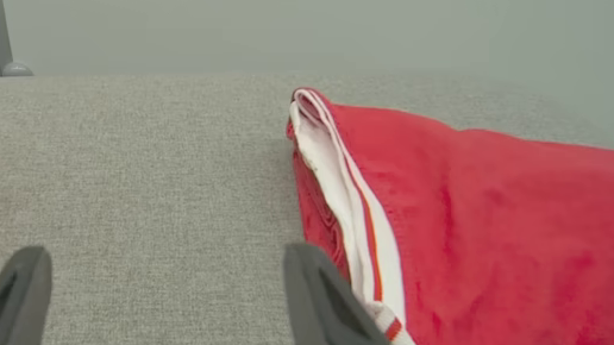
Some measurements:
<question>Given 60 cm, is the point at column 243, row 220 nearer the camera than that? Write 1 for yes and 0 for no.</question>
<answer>1</answer>
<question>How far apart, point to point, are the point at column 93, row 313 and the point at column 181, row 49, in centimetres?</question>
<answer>51.9 cm</answer>
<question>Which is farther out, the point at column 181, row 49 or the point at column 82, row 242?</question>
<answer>the point at column 181, row 49</answer>
